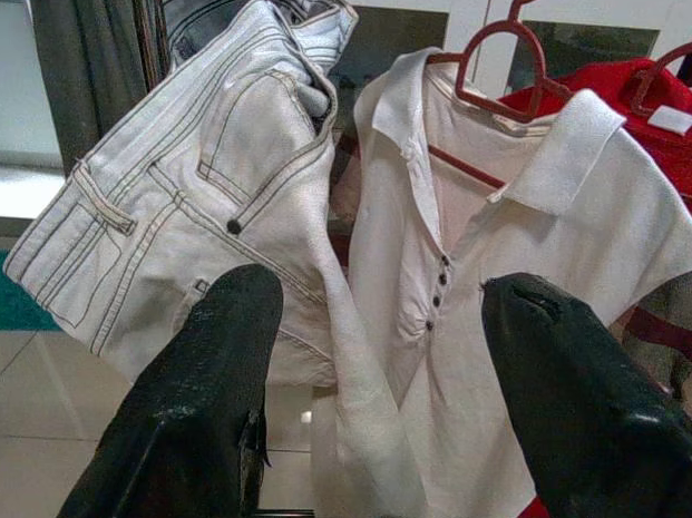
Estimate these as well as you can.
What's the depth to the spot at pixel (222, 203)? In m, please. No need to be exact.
0.25
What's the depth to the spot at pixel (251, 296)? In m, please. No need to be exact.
0.09
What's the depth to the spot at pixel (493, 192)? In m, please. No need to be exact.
0.34
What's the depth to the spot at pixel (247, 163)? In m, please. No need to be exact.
0.24
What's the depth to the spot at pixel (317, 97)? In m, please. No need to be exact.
0.26
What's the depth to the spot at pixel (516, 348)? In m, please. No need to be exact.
0.09
